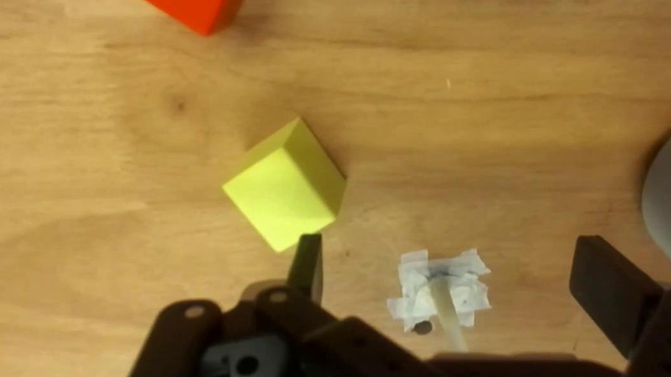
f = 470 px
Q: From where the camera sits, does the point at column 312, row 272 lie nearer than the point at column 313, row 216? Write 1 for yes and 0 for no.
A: 1
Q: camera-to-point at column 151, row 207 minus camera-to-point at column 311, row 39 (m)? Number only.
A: 0.028
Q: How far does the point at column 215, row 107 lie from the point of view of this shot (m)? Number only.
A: 0.186
